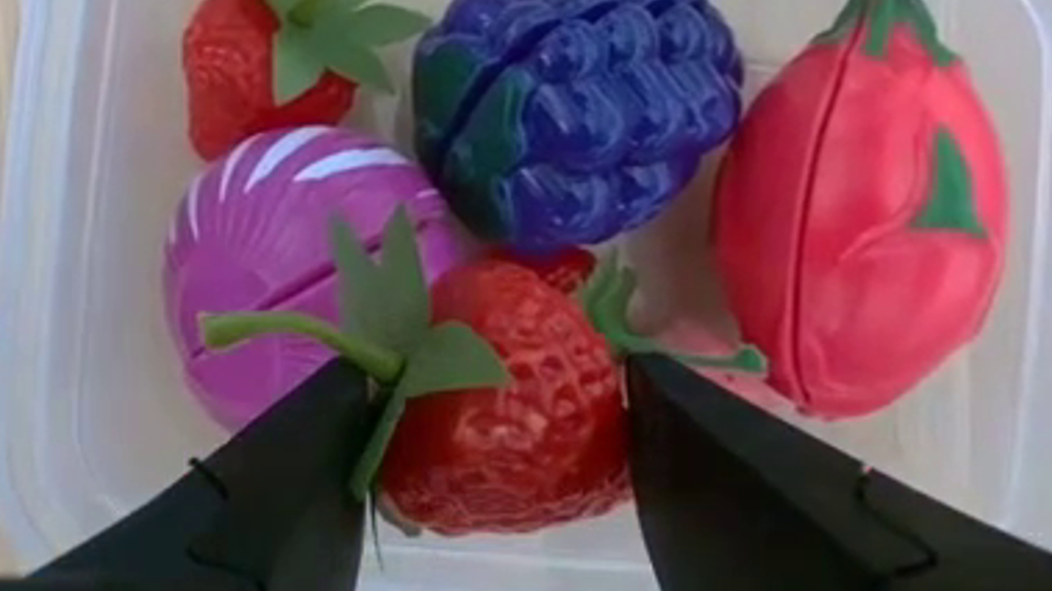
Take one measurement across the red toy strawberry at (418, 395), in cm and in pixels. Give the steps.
Actual size ~ 2.7 cm
Endpoints: (393, 516), (443, 277)
Size in pixels = sqrt((443 - 393)**2 + (516 - 277)**2) = 244 px
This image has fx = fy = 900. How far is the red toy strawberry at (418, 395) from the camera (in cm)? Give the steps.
Depth = focal length * actual size / size in pixels = 900 * 2.7 / 244 = 10.0 cm
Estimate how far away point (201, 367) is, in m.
0.139
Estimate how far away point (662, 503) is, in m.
0.092
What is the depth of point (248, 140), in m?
0.143
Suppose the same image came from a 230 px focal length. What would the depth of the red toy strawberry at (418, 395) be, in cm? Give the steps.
Depth = focal length * actual size / size in pixels = 230 * 2.7 / 244 = 2.5 cm
